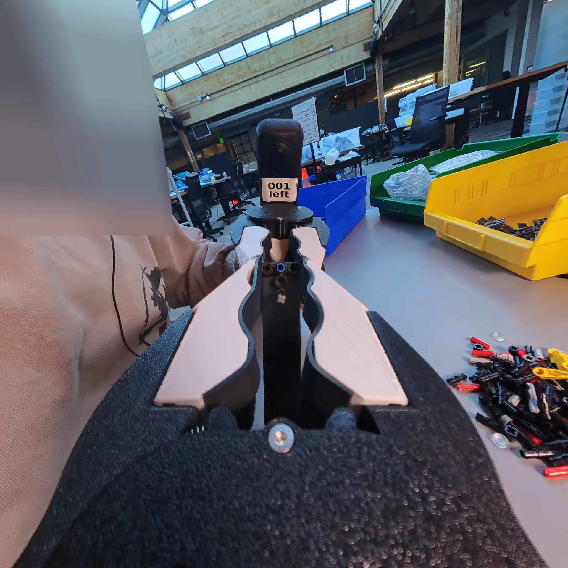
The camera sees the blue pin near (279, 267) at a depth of 14.1 cm.
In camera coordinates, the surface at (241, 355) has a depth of 7.5 cm.
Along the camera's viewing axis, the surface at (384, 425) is 5.8 cm out.
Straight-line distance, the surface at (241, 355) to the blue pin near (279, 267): 7.4 cm.
